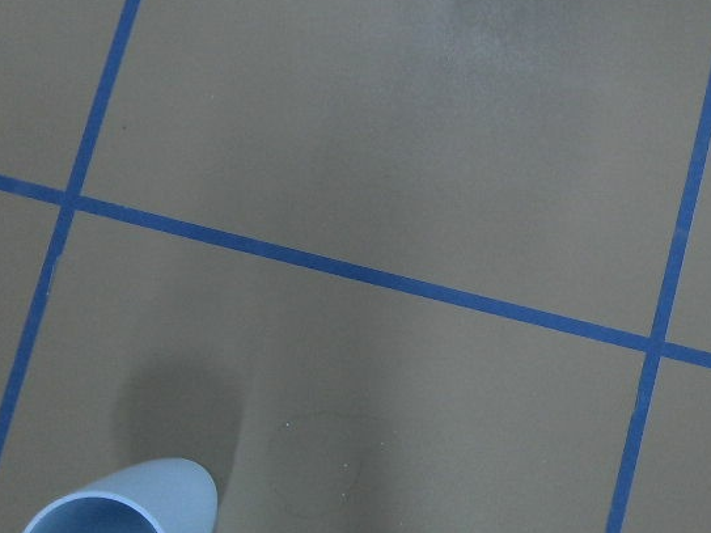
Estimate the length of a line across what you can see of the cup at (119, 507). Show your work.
Real size ≈ 9.3 cm
Endpoints: (45, 507), (216, 507)
Apparent size = 216 - 45 = 171 px
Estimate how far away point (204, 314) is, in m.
0.394
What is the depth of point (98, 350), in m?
0.392
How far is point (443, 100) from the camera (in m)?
0.404
